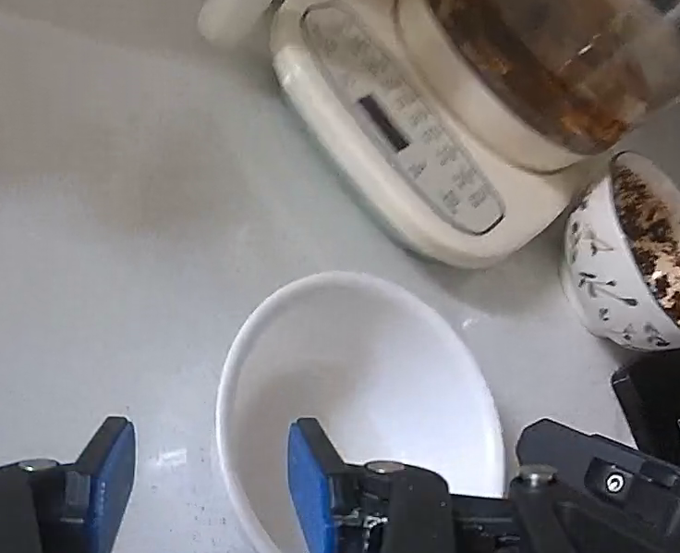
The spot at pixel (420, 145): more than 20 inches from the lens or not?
no
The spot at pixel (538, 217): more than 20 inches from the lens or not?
no
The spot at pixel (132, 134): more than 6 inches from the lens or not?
yes
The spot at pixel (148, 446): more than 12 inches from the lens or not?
no
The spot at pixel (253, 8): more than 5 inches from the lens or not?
yes
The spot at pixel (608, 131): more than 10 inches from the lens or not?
yes
